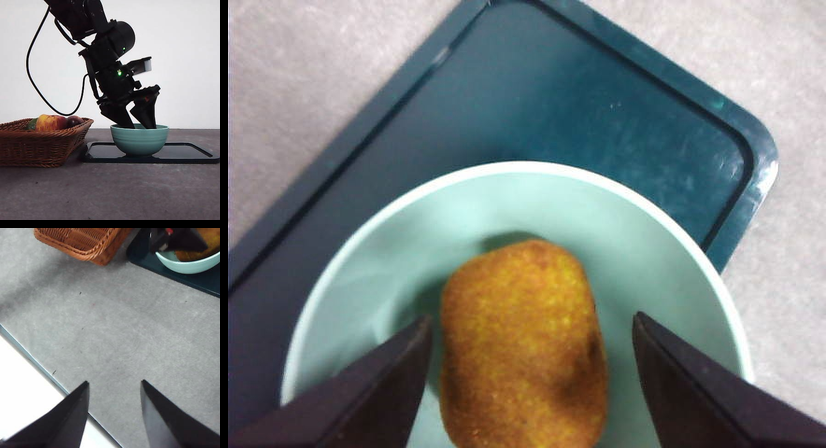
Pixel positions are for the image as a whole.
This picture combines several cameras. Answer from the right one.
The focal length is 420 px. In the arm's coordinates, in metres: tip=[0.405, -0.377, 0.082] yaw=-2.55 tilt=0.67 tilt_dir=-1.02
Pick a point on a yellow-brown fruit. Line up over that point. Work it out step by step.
Yellow-brown fruit: pixel (523, 348)
Where the gripper would land: (537, 326)
Offset right in the image ~ -0.004 m
Offset up in the image ~ -0.006 m
Image right, in the arm's axes = (cos(yaw), sin(yaw)) = (cos(-2.55), sin(-2.55)) = (-0.830, -0.558)
Image up, in the arm's axes = (-sin(yaw), cos(yaw)) = (0.558, -0.830)
Move = offset right * image right + offset up * image up = -0.004 * (-0.830, -0.558) + (-0.006) * (0.558, -0.830) = (0.000, 0.007) m
New position = tip + move = (0.405, -0.377) + (0.000, 0.007) = (0.405, -0.370) m
Length of the move = sqrt(0.000**2 + 0.007**2) = 0.007 m
Lined up before moving (within 0.02 m)? 0.007 < 0.02, so yes
